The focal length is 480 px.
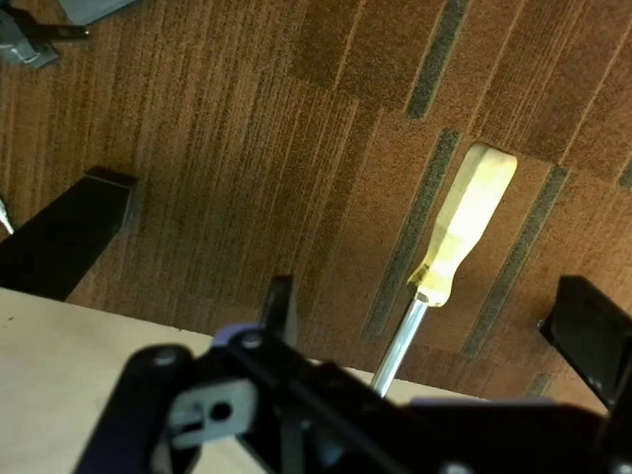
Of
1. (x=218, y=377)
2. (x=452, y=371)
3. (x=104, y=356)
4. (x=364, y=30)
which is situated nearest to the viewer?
(x=218, y=377)

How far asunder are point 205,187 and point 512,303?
0.91 meters

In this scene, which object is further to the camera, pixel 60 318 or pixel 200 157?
pixel 200 157

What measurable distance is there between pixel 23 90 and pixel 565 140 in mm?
1248

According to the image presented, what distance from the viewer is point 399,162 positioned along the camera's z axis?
1166 millimetres

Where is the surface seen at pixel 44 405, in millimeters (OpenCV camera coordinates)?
(-269, 167, 490)

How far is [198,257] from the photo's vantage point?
4.061 feet

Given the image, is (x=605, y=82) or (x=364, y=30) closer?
(x=364, y=30)

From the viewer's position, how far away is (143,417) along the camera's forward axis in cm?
9.0

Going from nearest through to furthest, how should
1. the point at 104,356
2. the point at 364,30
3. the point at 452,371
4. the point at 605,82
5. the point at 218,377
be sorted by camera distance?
the point at 218,377 < the point at 104,356 < the point at 364,30 < the point at 605,82 < the point at 452,371

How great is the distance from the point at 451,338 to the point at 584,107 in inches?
27.69

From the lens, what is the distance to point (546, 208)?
4.073 ft

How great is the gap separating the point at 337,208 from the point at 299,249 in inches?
5.83

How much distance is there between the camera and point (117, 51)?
3.416ft

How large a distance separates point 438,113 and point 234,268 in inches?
25.09

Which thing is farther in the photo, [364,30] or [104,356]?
[364,30]

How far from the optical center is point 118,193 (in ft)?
3.56

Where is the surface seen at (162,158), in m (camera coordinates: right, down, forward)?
(-0.356, -0.183, 1.135)

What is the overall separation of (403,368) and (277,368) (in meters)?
1.40

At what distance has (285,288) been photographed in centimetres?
14.5

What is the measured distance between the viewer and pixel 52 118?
1088mm

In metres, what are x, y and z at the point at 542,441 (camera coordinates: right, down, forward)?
(0.040, 0.036, 0.084)

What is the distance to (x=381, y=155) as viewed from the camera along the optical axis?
1158 mm
